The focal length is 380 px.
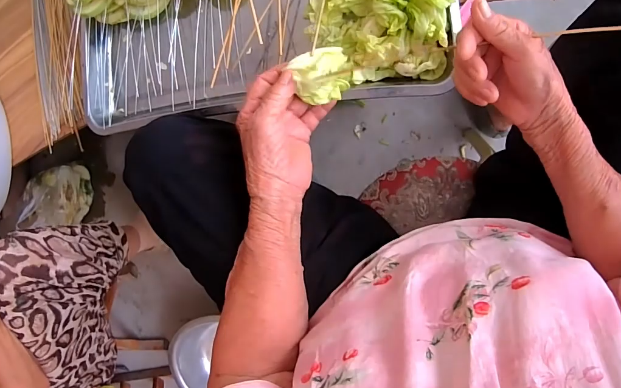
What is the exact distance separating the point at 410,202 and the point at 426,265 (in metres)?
0.16

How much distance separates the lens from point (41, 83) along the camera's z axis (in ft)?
1.64

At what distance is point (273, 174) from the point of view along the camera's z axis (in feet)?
1.06

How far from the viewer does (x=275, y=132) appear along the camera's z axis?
12.60 inches

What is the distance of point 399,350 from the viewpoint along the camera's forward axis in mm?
228

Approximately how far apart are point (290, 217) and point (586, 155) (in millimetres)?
268

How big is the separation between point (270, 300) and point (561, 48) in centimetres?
41.3

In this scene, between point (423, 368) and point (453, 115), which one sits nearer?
point (423, 368)

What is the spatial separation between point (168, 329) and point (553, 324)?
0.95m

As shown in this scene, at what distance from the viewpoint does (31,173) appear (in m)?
0.87

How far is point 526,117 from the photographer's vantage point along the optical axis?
275mm

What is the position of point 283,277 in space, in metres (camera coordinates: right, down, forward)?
(-0.024, 0.074, 0.326)

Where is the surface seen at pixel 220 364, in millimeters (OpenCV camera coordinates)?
(-85, 157, 314)

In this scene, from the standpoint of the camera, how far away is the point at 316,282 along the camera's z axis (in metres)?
0.37

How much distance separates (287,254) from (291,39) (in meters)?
0.27

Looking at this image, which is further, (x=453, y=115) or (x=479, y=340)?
(x=453, y=115)

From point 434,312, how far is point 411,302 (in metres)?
0.02

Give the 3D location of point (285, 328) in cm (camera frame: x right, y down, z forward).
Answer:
(-2.3, 12.0, 31.9)

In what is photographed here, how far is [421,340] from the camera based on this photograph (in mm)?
231

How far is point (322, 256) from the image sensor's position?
378mm
